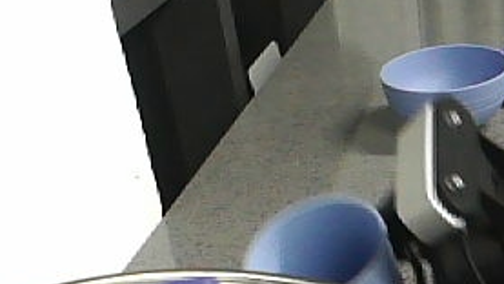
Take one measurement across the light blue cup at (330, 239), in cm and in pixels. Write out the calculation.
True span ≈ 7.7 cm
Edges: (264, 226), (392, 252)
Apparent span = √((392 − 264)² + (252 − 226)²) = 131 px
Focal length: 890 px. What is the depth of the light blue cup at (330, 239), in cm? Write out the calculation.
Depth = focal length × true span ÷ apparent span = 890 × 7.7 ÷ 131 = 52.3 cm
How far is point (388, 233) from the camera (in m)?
0.51
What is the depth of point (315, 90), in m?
1.20
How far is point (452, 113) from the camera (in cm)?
44.7
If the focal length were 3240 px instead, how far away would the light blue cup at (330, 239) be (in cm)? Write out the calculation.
Depth = focal length × true span ÷ apparent span = 3240 × 7.7 ÷ 131 = 190.4 cm
